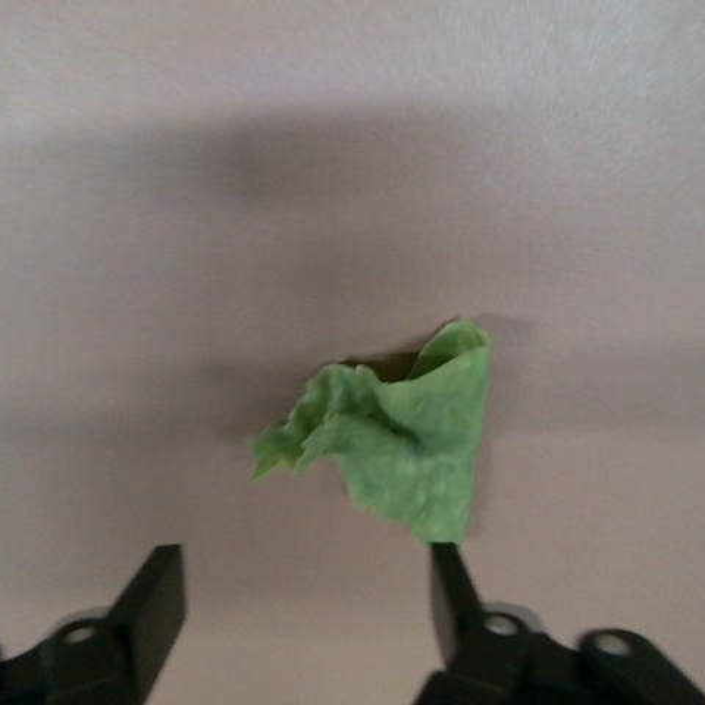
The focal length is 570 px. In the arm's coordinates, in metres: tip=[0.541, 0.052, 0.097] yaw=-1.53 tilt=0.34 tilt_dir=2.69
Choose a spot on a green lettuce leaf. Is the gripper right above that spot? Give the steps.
Green lettuce leaf: at (401, 439)
Spot straight below the gripper: (346, 425)
Error right in the picture ~ 0.023 m
Error up in the picture ~ -0.008 m
Picture right, in the arm's axes = (cos(yaw), sin(yaw)) = (cos(-1.53), sin(-1.53)) = (0.041, -0.999)
Picture up, in the arm's axes = (-sin(yaw), cos(yaw)) = (0.999, 0.041)
Move = error right * picture right + error up * picture up = 0.023 * (0.041, -0.999) + (-0.008) * (0.999, 0.041) = (-0.007, -0.023) m
New position = tip + move = (0.541, 0.052) + (-0.007, -0.023) = (0.534, 0.029) m
Length of the move = sqrt((-0.007)**2 + (-0.023)**2) = 0.024 m
Lined up (within 0.02 m)? 0.024 >= 0.02, so no
